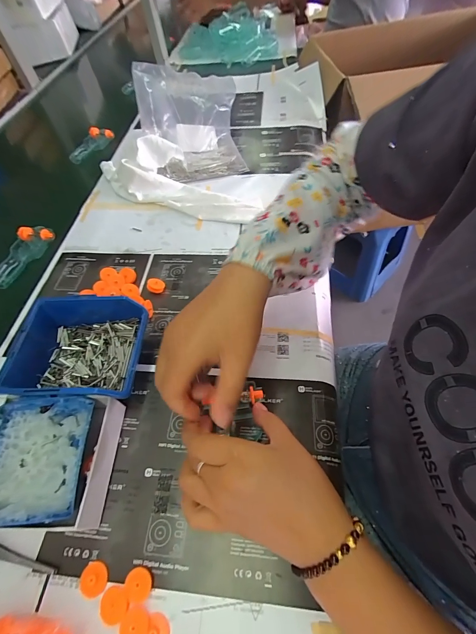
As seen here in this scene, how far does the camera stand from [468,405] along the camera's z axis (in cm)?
17.2

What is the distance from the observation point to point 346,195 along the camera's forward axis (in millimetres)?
304

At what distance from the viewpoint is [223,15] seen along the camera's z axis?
89.3 cm

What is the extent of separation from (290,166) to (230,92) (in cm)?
35.9

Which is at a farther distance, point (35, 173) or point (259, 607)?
point (35, 173)

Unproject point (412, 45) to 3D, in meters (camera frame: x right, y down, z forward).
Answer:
(0.509, -0.792, 0.866)

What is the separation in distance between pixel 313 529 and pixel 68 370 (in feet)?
0.945

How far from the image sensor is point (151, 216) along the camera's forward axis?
50.8cm

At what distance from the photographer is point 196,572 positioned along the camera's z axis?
0.791ft

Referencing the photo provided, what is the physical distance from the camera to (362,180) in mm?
284

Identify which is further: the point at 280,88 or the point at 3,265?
the point at 280,88

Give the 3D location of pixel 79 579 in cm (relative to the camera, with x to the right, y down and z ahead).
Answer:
(-12.9, 21.4, 24.2)

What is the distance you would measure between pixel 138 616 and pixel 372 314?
3.887 feet

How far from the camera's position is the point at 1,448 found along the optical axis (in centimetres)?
26.5

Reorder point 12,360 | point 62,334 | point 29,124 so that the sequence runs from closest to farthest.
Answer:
point 12,360
point 62,334
point 29,124

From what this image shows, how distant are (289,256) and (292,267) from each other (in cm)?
1.0

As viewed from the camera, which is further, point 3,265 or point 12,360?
point 3,265

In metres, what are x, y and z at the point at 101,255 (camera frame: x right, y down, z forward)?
(-0.210, -0.095, 0.458)

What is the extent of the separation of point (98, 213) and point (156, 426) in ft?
1.283

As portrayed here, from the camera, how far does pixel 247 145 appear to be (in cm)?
61.2

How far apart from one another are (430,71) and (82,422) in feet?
2.965

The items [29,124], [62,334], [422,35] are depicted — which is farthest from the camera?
[29,124]

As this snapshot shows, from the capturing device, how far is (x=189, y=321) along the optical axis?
0.781 feet
